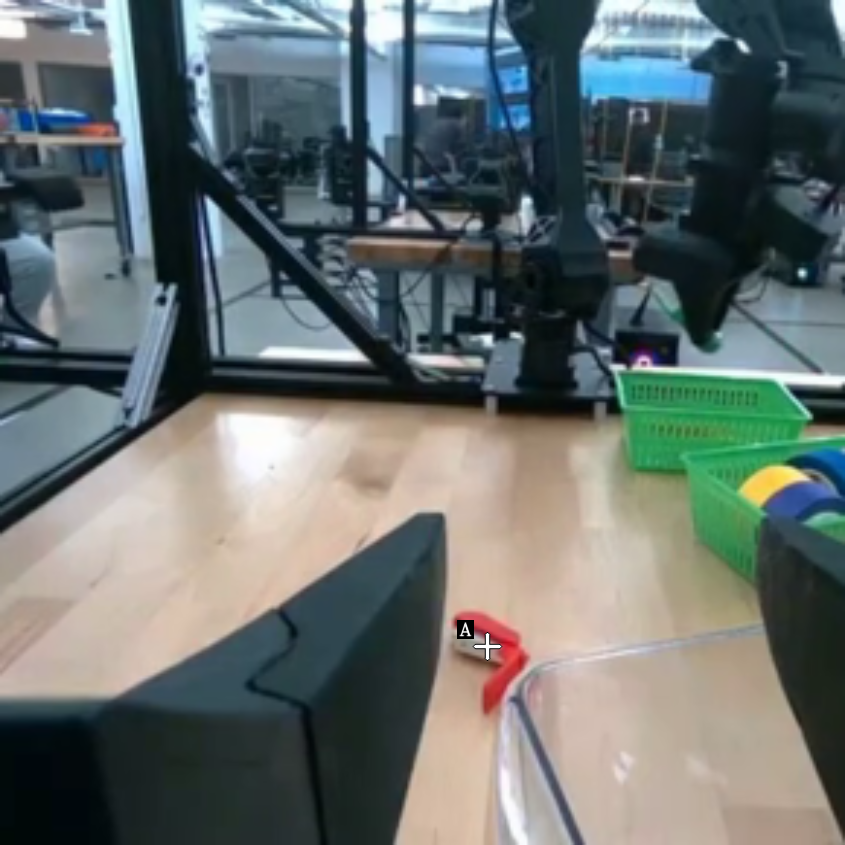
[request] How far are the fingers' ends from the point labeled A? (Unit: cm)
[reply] approximately 28.9 cm
